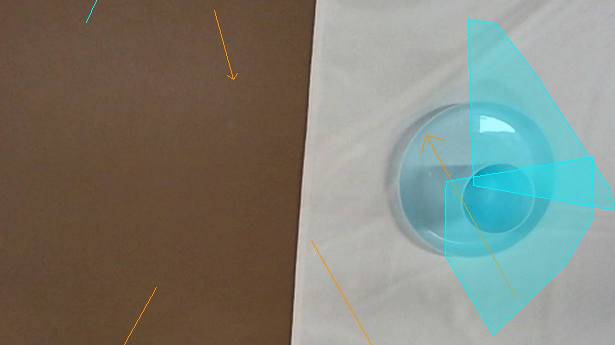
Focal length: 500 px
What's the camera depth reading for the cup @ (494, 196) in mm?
Depth: 598 millimeters.

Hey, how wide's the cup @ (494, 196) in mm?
Roughly 82 millimeters.

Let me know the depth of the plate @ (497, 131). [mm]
That's 589 millimeters.

